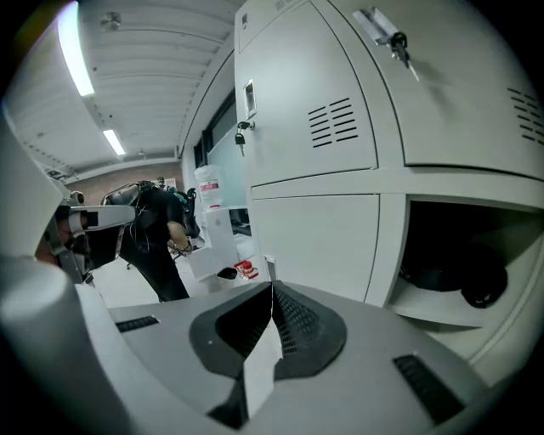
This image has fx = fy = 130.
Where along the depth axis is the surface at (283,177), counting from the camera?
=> roughly 22.7 centimetres
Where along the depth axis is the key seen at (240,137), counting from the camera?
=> roughly 24.4 centimetres
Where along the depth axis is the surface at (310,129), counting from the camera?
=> roughly 16.6 centimetres
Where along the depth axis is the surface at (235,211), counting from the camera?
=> roughly 233.5 centimetres
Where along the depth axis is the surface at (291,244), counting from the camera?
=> roughly 25.0 centimetres
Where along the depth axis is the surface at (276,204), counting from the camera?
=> roughly 25.5 centimetres
